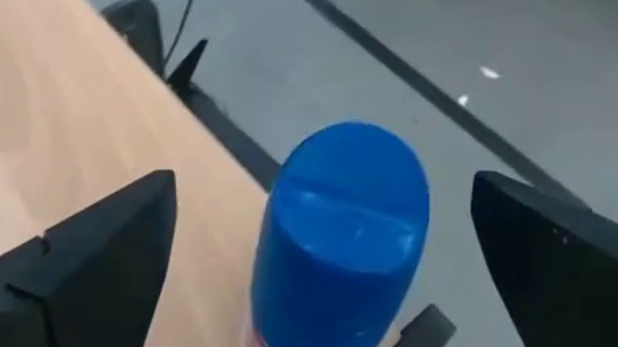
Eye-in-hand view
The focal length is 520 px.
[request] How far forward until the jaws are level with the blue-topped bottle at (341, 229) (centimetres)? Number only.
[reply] 0.6
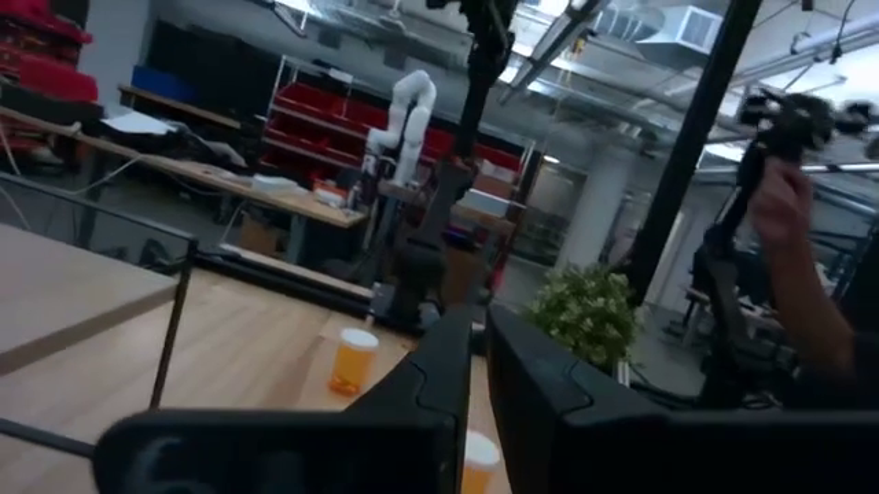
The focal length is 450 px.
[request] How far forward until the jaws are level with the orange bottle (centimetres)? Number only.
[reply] 33.9
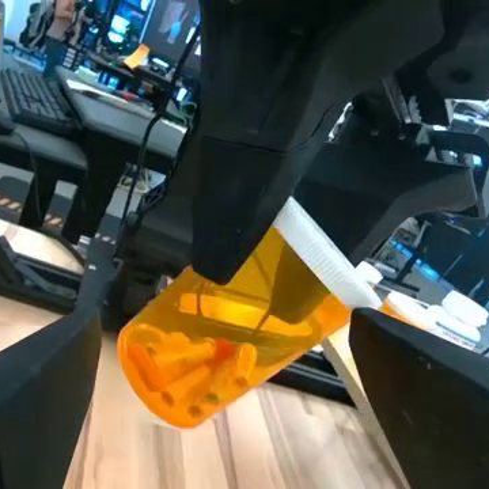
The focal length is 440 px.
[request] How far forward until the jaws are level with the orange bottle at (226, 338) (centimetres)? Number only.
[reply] 1.5
